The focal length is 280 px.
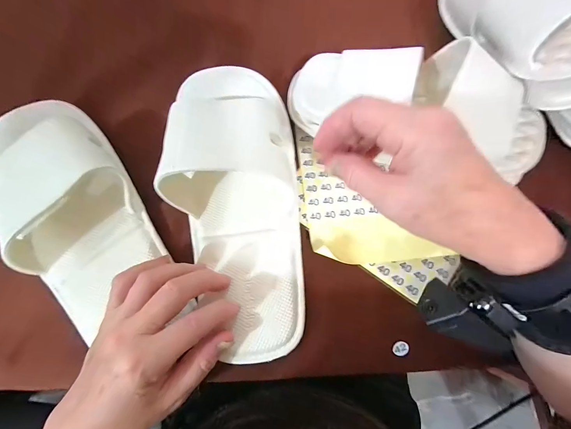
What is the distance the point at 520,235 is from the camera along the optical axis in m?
0.141

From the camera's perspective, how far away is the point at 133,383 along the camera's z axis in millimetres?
169

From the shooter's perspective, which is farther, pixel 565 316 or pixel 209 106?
pixel 209 106

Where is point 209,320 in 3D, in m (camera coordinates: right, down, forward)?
(-0.054, 0.075, 0.197)

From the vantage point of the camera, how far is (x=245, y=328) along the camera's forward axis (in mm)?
224

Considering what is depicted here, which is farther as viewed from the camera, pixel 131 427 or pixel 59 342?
pixel 59 342

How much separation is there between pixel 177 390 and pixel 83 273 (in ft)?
0.449

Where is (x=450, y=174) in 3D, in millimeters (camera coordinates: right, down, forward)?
(82, -20, 138)

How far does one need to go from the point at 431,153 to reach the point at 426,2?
325 millimetres

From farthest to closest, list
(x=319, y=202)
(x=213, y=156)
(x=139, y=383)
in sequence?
(x=319, y=202) → (x=213, y=156) → (x=139, y=383)

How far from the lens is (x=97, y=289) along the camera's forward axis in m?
0.242

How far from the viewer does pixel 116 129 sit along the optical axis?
29.9cm

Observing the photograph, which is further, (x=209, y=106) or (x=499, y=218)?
(x=209, y=106)

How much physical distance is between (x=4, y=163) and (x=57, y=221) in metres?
0.064

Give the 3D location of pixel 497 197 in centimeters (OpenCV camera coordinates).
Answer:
(10.6, -0.8, 13.8)

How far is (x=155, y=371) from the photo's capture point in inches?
6.80

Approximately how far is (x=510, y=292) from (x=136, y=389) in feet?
0.769

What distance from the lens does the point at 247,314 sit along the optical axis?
0.227m

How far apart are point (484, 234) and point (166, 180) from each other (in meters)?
0.245

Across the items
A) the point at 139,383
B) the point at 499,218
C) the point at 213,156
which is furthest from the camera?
the point at 213,156

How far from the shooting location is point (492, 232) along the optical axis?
14.2 cm

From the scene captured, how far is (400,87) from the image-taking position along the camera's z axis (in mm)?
240

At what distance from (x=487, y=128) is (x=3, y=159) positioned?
409 mm
